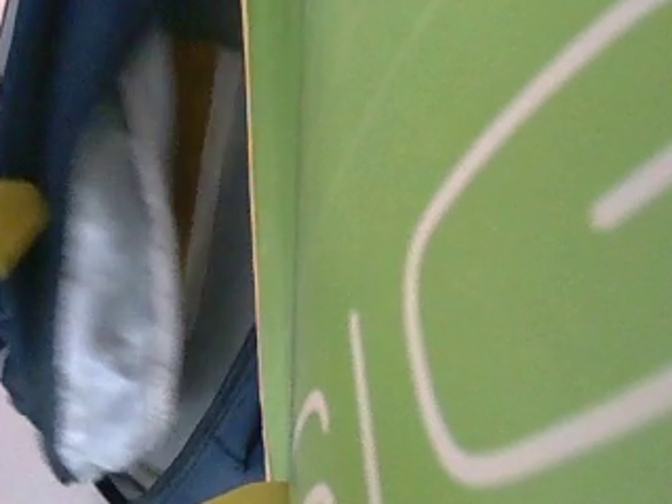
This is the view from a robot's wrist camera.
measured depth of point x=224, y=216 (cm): 35.2
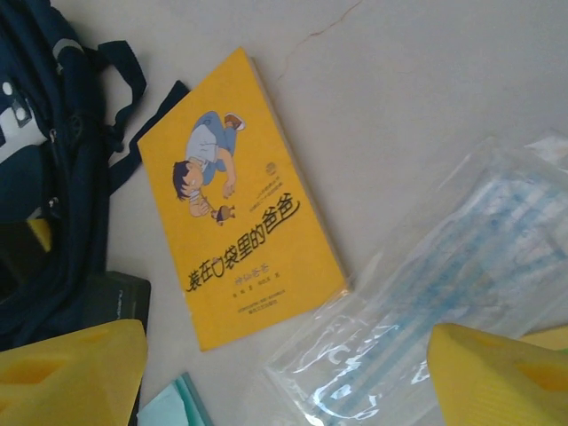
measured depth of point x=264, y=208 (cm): 26.6
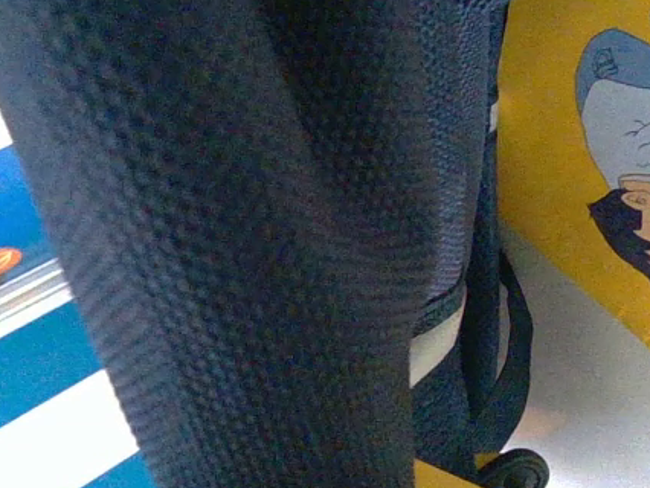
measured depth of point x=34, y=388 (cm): 70.0
